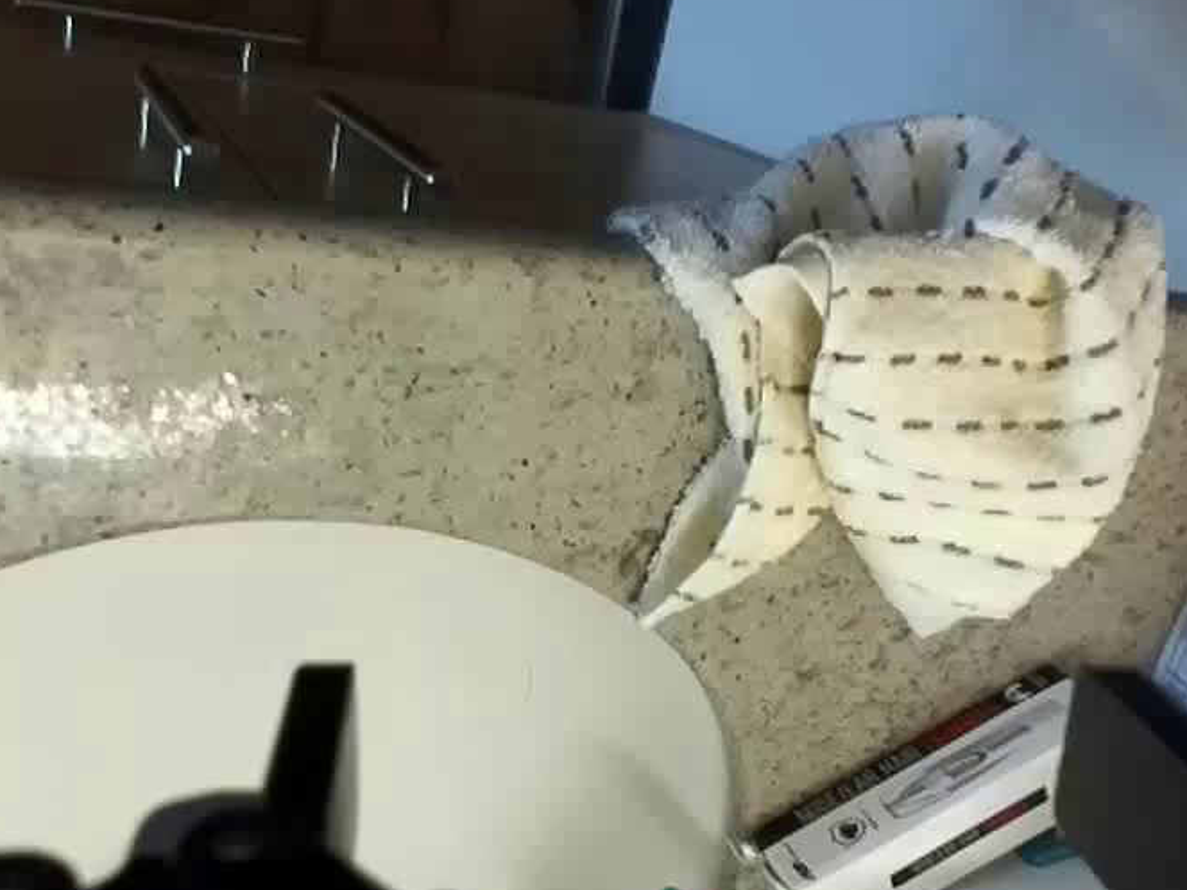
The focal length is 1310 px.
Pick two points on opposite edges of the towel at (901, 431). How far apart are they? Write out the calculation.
Real size ≈ 19.7 cm
Endpoints: (881, 123), (914, 631)
Apparent size = √((914 - 881)² + (631 - 123)²) = 509 px
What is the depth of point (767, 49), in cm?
104.8
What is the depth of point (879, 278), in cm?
41.6
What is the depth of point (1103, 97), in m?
0.708
